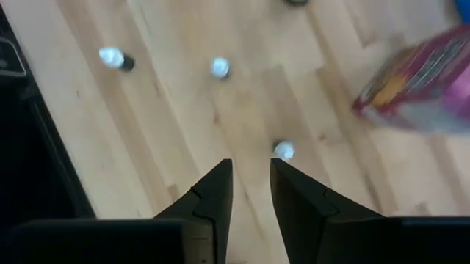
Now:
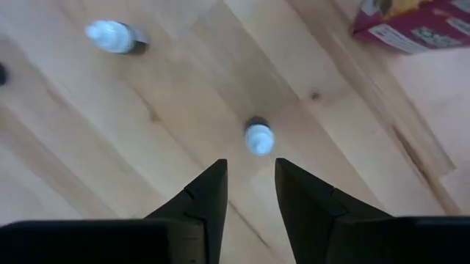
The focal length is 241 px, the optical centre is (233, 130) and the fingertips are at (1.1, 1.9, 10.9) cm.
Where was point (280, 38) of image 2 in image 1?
[309, 97]
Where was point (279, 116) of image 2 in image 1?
[297, 143]
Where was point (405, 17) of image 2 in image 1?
[381, 108]
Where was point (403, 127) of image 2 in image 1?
[371, 172]
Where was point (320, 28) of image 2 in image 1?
[334, 99]
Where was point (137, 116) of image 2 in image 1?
[206, 118]
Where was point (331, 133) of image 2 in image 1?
[325, 164]
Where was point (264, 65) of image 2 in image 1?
[295, 110]
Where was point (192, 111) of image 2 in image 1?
[242, 125]
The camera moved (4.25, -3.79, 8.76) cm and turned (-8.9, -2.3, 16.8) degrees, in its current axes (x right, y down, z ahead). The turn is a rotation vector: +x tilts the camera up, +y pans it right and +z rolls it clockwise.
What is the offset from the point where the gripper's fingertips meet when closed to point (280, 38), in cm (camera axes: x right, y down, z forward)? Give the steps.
Match in image 1: (309, 97)
Lens distortion: small
Corrected for the turn = (309, 97) rotated by (8.9, 2.3, -16.8) degrees = (304, 34)
Parallax in x = 304 - 280 = 24 px
Pixels from centre = 304 - 233 = 71 px
Depth = (focal length * move right - pixels from centre * move ahead) / parallax = (241 * 4.25 - 71 * 8.76) / 24 = (1024.25 - 621.96) / 24 = 402.29 / 24 = 16.8 cm
Right of the camera = (x - centre x) * depth / focal length = (280 - 233) * 16.8 / 241 = 3.3 cm
Down from the camera = (y - centre y) * depth / focal length = (38 - 130) * 16.8 / 241 = -6.4 cm
Offset = (right, down, depth) - fingertips = (3.3, -6.4, 16.8) - (1.1, 1.9, 10.9) = (2.2, -8.3, 5.9) cm
If I closed now, would that point be between the fingertips? no
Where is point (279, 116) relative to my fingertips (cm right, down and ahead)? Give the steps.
Match in image 1: (297, 143)
Lens distortion: small
Corrected for the turn = (297, 143) rotated by (8.9, 2.3, -16.8) degrees = (304, 85)
Parallax in y = 85 - 116 = -31 px
Pixels from centre = 85 - 130 = -45 px
Depth = (focal length * move down - pixels from centre * move ahead) / parallax = (241 * (-3.79) - (-45) * 8.76) / (-31) = (-913.39 - (-394.2)) / (-31) = -519.19 / (-31) = 16.7 cm
Right of the camera = (x - centre x) * depth / focal length = (279 - 233) * 16.7 / 241 = 3.2 cm
Down from the camera = (y - centre y) * depth / focal length = (116 - 130) * 16.7 / 241 = -1.0 cm
Offset = (right, down, depth) - fingertips = (3.2, -1.0, 16.7) - (1.1, 1.9, 10.9) = (2.1, -2.9, 5.8) cm
If I closed now, would that point be between the fingertips? no
